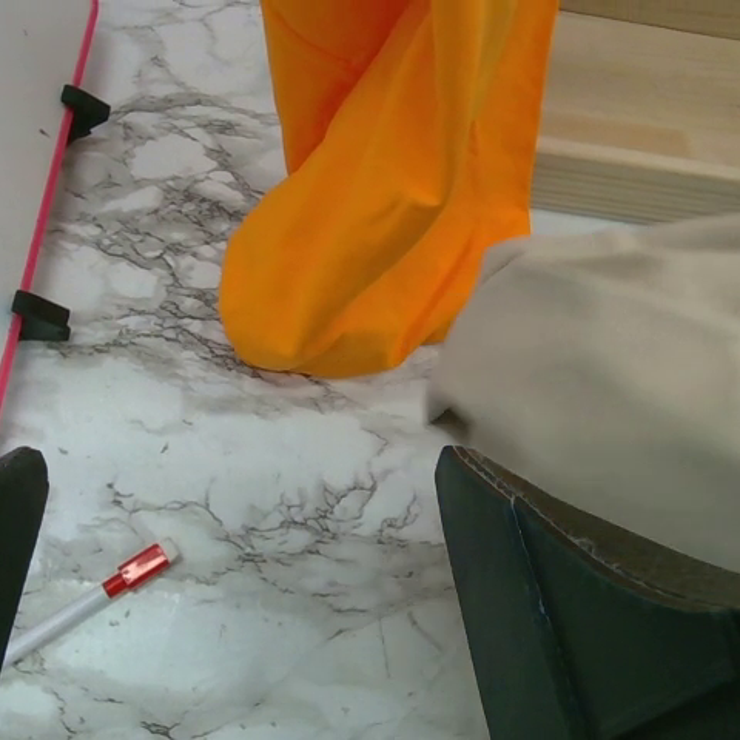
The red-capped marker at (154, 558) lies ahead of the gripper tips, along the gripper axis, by 7 centimetres.
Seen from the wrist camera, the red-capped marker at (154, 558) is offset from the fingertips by 5 centimetres left.
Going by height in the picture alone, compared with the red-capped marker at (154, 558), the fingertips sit higher.
